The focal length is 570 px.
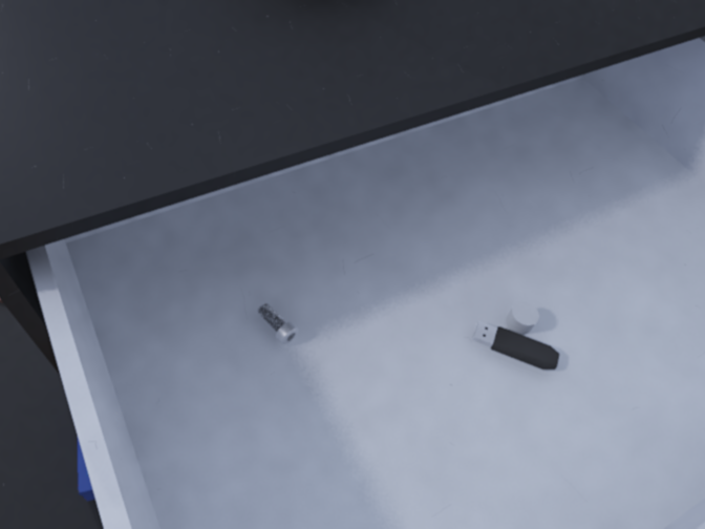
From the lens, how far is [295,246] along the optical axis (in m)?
0.369

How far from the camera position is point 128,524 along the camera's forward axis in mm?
192

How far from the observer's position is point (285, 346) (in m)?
0.327

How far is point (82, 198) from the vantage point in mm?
233

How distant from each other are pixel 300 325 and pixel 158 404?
8.9 centimetres

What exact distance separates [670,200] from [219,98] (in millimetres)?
341

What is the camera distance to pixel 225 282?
1.142 ft

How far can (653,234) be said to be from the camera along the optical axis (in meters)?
0.406

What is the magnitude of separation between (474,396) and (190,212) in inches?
8.50

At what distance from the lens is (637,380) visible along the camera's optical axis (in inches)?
13.26

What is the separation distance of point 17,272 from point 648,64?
0.459 meters

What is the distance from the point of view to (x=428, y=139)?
0.441m

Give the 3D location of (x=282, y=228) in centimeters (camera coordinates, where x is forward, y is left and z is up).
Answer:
(37.7, 4.7, 2.4)

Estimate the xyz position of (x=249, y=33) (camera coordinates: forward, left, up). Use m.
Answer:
(0.309, 0.057, 0.127)

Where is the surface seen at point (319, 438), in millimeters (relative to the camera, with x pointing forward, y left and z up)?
(299, 18, -92)

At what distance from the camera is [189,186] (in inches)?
9.55

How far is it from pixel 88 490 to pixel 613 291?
0.625 m
